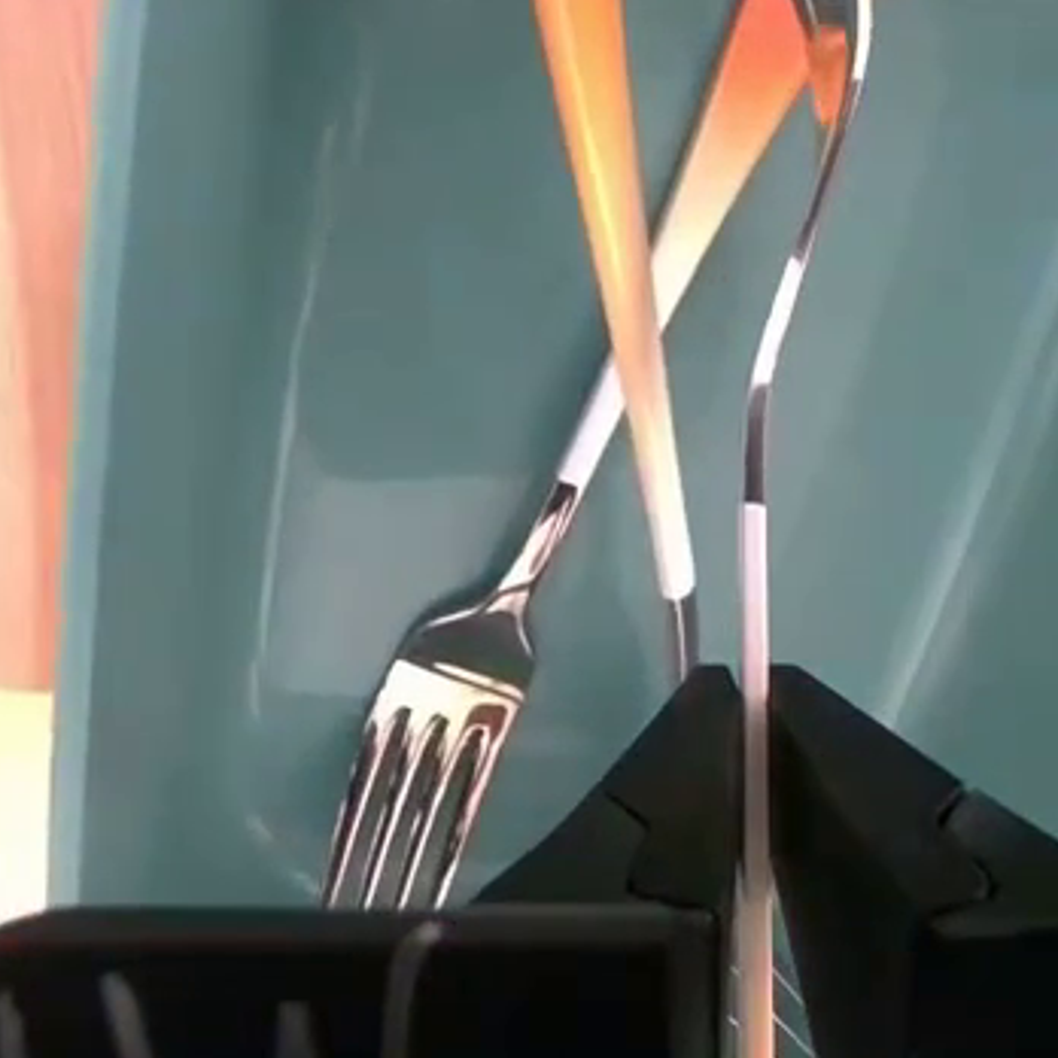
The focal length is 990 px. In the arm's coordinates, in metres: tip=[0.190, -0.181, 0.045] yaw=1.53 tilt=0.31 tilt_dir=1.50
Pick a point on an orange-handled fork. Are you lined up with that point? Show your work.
Orange-handled fork: pixel (609, 190)
Going straight down, the gripper lands at: (645, 547)
Gap right in the picture ≈ -0.010 m
Gap up in the picture ≈ 0.052 m
Picture right, in the arm's axes = (cos(yaw), sin(yaw)) = (cos(1.53), sin(1.53)) = (0.041, 0.999)
Picture up, in the arm's axes = (-sin(yaw), cos(yaw)) = (-0.999, 0.041)
Move = gap right × picture right + gap up × picture up = -0.010 × (0.041, 0.999) + 0.052 × (-0.999, 0.041) = (-0.052, -0.008) m
Target = tip + move = (0.190, -0.181) + (-0.052, -0.008) = (0.138, -0.189) m
Distance to move = √((-0.052)² + (-0.008)²) = 0.053 m
Lined up (within 0.02 m)? 0.053 ≥ 0.02, so no
